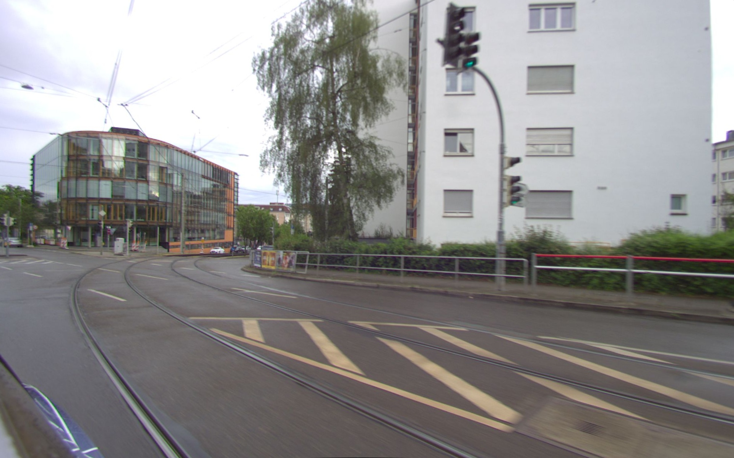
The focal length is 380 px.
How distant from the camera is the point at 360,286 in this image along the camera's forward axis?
12.2 meters

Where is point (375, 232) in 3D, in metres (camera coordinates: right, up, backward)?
(1.37, -0.48, -37.68)

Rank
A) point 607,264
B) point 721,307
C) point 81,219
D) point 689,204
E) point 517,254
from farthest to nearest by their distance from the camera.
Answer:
point 81,219, point 689,204, point 517,254, point 607,264, point 721,307

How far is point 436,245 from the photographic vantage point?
14.9m

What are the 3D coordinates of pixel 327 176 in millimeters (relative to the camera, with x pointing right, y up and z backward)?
(-1874, 2798, -21380)

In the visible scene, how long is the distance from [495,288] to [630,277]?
313 centimetres

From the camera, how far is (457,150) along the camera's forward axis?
1758cm

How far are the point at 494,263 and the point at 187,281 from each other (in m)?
10.5

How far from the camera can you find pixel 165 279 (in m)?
13.4

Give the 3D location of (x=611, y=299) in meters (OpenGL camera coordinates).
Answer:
(5.66, -1.59, -8.61)

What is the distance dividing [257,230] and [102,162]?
2679 centimetres

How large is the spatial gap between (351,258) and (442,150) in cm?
634

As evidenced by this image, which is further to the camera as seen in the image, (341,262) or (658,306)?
(341,262)

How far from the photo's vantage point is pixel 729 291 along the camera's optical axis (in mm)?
9021

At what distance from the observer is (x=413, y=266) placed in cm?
1523

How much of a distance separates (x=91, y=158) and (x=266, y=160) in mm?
50121

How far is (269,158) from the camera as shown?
21896 millimetres

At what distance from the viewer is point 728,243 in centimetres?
891

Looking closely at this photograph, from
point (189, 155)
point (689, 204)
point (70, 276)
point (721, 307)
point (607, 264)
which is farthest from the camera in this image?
point (189, 155)

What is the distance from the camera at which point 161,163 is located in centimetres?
6281

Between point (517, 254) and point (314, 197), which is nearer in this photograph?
point (517, 254)

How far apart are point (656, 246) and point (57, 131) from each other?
21.1m

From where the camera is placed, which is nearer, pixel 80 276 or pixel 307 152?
pixel 80 276
